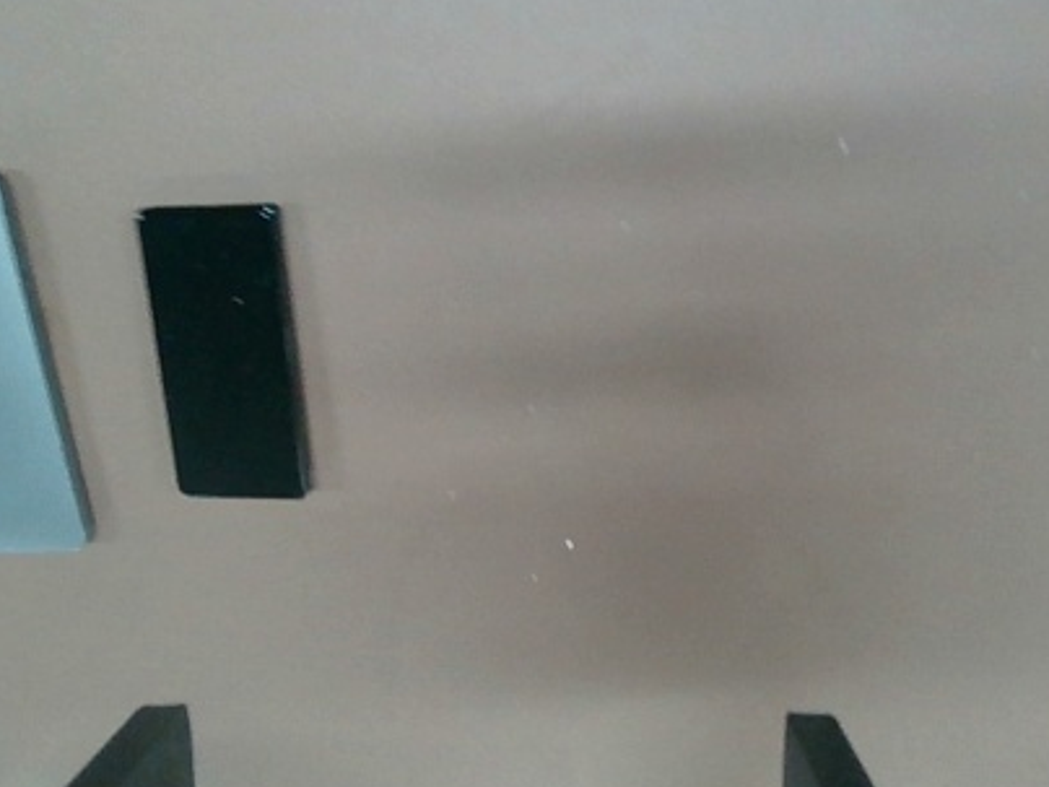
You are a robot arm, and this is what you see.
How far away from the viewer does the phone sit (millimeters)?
504
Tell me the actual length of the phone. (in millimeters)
159
